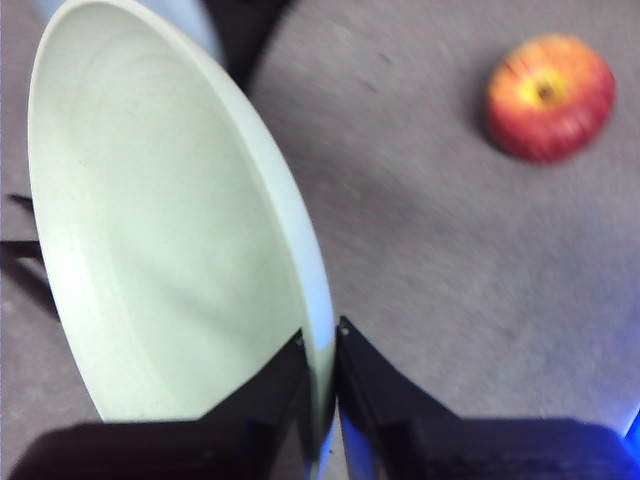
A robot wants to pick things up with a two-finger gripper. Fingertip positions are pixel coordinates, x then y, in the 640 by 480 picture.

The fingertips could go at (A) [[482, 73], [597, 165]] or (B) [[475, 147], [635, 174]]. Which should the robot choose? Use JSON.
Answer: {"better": "A", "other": "slips"}

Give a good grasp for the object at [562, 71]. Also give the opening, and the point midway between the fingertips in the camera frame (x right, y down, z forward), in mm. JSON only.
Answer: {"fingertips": [[471, 100], [627, 122]], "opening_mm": 88, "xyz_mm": [131, -78, 276]}

